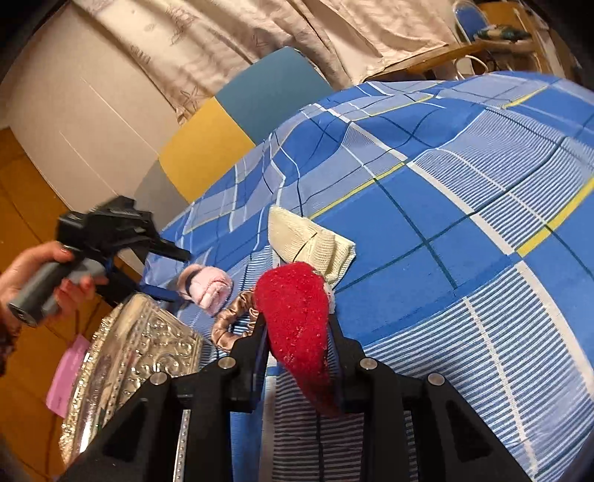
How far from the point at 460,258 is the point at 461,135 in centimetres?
16.2

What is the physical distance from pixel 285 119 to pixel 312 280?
81.9 cm

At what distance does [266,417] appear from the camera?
0.401 feet

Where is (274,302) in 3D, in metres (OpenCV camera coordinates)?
(-0.011, 0.022, 0.117)

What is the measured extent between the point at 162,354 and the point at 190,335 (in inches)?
1.46

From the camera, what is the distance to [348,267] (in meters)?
0.171

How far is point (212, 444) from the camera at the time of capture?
41 mm

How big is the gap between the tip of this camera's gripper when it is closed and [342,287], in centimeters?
4.9

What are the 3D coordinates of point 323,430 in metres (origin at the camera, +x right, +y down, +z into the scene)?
(0.015, 0.093, 0.097)

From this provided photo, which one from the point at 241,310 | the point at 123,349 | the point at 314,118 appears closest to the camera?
the point at 123,349

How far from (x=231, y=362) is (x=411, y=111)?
0.366 meters

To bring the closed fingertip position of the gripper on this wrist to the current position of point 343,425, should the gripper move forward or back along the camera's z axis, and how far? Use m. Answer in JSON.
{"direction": "back", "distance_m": 0.036}

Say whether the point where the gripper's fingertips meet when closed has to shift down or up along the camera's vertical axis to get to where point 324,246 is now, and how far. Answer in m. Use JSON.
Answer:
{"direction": "up", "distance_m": 0.046}

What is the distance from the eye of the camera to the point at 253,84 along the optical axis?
2.270ft

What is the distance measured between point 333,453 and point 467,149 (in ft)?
0.854

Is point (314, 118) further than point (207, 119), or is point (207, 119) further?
point (207, 119)

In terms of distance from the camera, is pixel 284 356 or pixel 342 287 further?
pixel 342 287

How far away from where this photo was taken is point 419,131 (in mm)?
217

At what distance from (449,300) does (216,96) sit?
102.6cm

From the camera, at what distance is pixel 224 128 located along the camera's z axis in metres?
0.765

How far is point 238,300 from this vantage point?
0.640 feet

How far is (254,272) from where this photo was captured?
0.252 metres

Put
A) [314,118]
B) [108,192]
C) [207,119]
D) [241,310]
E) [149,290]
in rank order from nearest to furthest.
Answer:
[241,310] < [149,290] < [314,118] < [207,119] < [108,192]

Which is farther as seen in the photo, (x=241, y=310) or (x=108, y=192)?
(x=108, y=192)

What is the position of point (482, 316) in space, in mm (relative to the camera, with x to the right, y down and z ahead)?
(94, 29, 83)

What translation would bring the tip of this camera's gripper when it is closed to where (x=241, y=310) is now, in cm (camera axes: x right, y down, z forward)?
(-4.7, 0.8, 6.1)

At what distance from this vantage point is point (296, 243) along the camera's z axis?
0.200m
